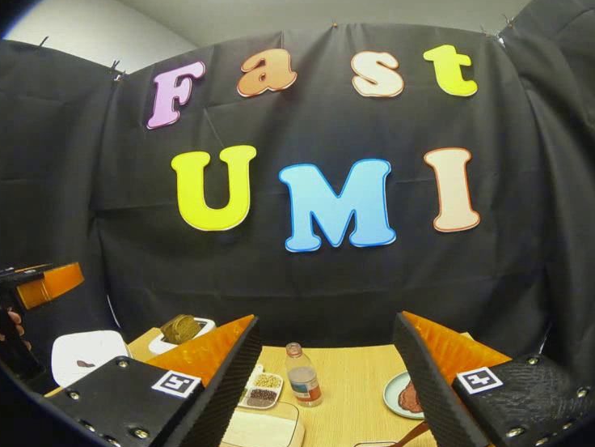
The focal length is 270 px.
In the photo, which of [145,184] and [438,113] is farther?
[145,184]

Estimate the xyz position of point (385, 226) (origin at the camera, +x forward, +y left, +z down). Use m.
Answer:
(0.803, -0.279, 0.013)

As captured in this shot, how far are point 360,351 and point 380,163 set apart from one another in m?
0.680

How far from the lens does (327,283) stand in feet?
2.767

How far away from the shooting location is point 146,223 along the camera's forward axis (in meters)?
0.912

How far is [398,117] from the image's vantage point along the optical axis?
79.0 cm

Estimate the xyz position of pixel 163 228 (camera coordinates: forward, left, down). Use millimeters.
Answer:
(911, 514, 30)

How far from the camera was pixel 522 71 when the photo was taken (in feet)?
1.997

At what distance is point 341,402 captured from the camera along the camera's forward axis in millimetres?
480

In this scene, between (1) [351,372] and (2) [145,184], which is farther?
(2) [145,184]

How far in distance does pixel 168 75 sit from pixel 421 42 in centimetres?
113.8

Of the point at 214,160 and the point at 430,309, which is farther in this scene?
the point at 214,160

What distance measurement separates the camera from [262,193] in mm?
869

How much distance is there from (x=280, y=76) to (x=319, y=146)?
369 millimetres

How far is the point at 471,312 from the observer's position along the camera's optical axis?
0.722 metres

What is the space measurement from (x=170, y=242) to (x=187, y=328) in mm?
430

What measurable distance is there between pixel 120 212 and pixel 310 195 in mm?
785

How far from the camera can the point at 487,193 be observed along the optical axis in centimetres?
72.3

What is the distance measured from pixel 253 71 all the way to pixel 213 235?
0.726 meters

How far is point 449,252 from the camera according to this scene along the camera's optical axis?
75.3 centimetres

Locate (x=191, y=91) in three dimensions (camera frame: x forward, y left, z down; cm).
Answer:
(89.5, 46.3, -60.7)
